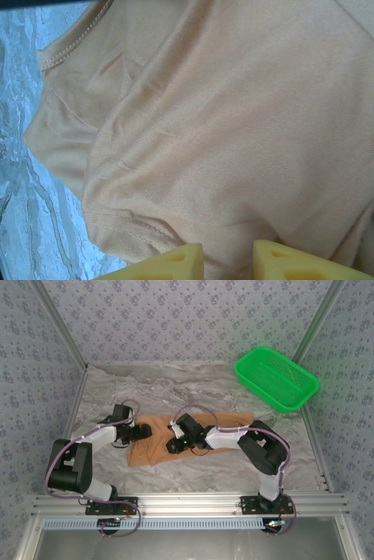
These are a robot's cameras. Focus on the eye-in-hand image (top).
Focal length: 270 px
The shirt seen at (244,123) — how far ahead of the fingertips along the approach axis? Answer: 1.1 in in the pointing direction.
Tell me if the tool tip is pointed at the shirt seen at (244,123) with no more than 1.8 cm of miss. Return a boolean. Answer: False
